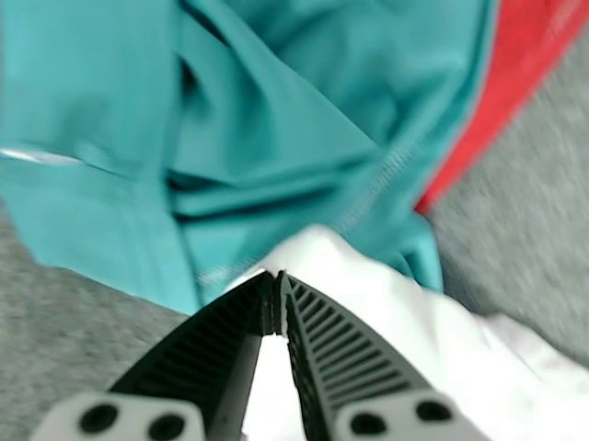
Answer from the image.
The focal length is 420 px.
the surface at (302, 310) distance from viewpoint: 0.11m
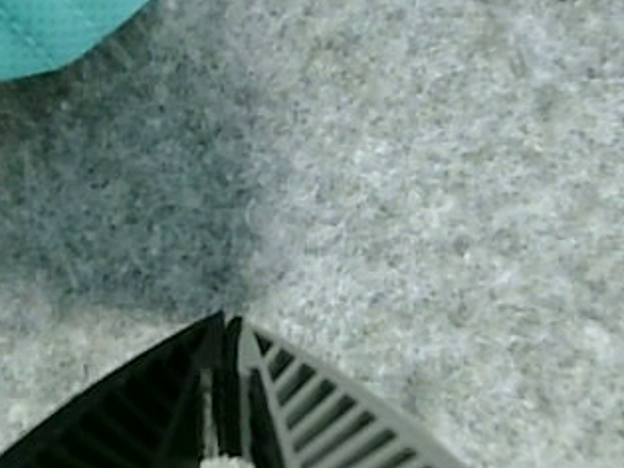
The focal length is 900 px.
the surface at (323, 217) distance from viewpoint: 0.13m
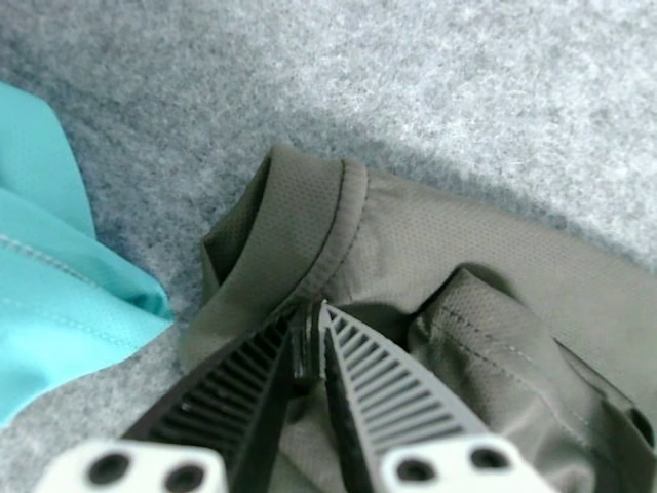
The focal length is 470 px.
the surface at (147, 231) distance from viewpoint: 0.13m
